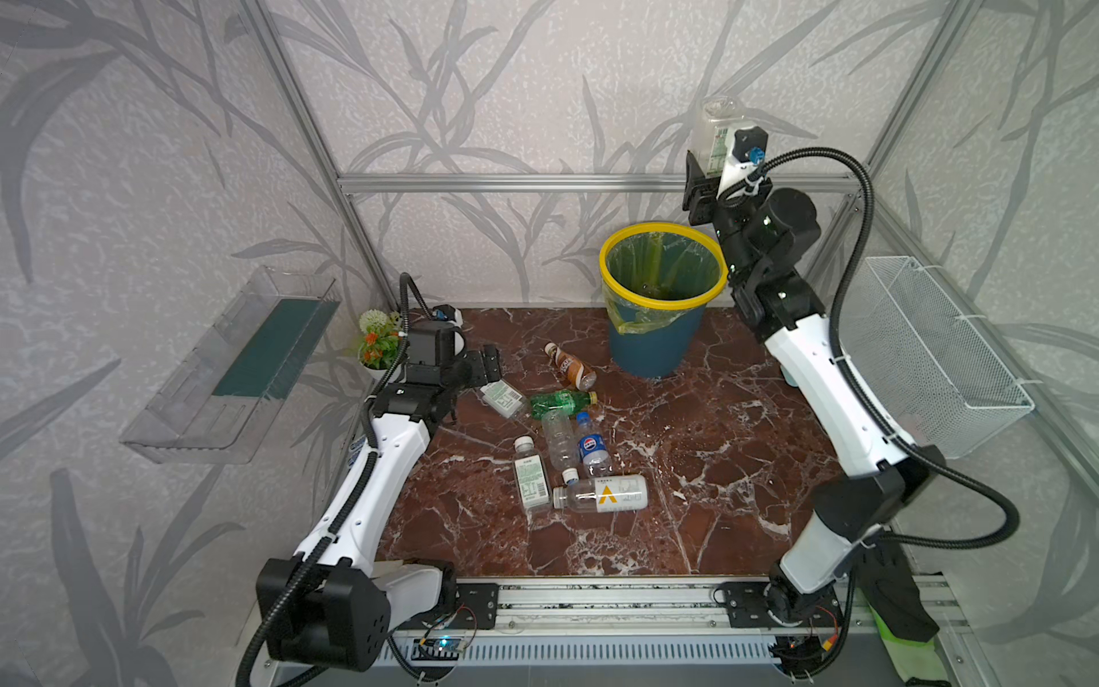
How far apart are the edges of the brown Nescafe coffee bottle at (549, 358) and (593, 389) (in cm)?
13.7
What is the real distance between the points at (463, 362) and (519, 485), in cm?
30.5
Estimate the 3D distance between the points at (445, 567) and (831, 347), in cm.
62.9
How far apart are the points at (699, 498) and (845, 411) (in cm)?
49.3
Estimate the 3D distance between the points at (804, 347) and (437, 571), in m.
0.606
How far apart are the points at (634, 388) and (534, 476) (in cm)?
34.0
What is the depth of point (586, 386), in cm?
103.8
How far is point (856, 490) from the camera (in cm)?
45.3
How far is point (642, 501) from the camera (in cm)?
82.4
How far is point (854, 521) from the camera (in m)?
0.463
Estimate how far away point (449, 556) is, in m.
0.816
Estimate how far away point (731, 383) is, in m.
1.071
